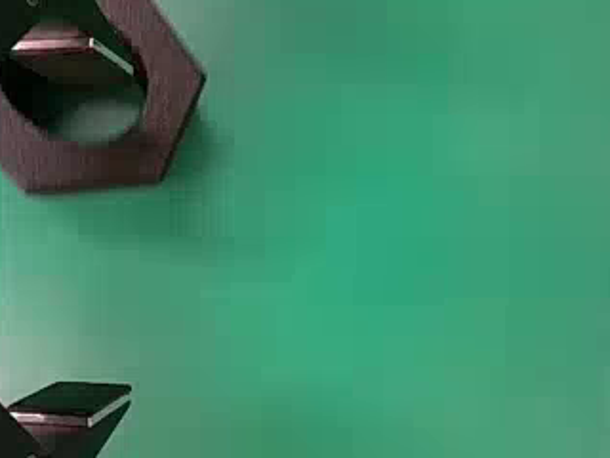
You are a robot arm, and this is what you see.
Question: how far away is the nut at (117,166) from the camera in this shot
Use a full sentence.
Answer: From the lens, the nut at (117,166) is about 17.4 cm away.

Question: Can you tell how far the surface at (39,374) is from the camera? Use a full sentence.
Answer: From the viewpoint of this photo, the surface at (39,374) is 21.3 cm away.

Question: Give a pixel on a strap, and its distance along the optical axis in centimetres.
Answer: The camera can't see the strap from here.

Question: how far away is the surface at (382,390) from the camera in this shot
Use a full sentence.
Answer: Seen from the camera, the surface at (382,390) lies at a depth of 27.9 cm.

